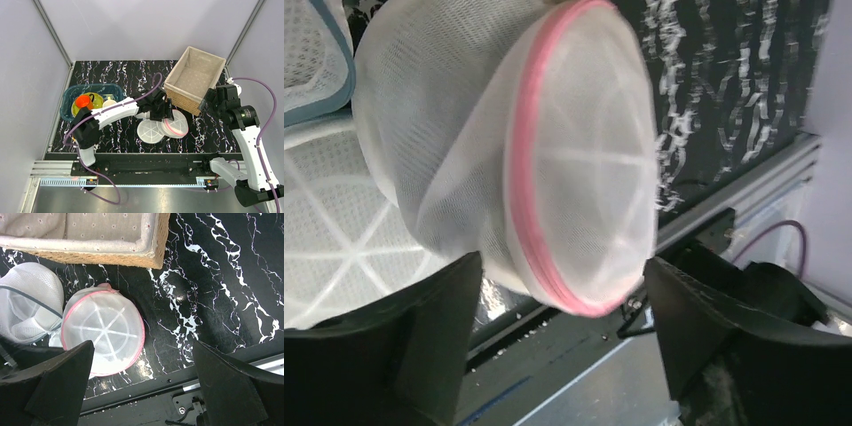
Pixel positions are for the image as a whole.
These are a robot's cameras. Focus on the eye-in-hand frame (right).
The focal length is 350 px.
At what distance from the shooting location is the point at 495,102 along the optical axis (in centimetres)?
13.2

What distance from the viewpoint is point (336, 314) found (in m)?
0.22

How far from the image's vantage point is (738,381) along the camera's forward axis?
6.7cm

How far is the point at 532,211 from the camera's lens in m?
0.13

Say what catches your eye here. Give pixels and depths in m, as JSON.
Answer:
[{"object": "ribbed white dome", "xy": [337, 248], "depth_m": 0.198}]

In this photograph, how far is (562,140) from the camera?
13.8 cm

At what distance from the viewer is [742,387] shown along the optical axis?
66 millimetres

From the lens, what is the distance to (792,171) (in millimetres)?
519

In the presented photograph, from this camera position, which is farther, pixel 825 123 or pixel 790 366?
pixel 825 123

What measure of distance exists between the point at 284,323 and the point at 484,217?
0.16 meters

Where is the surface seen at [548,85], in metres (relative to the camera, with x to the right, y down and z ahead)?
(-0.008, -0.051, 0.134)

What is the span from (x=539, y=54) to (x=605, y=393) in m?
0.47

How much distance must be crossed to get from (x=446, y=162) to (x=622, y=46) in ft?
0.32

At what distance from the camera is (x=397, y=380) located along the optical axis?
0.07 meters

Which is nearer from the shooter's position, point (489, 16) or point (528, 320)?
point (489, 16)

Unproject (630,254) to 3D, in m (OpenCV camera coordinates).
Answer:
(0.032, 0.020, 0.181)

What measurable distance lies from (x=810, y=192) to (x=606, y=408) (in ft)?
1.60

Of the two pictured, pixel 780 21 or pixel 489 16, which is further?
pixel 780 21
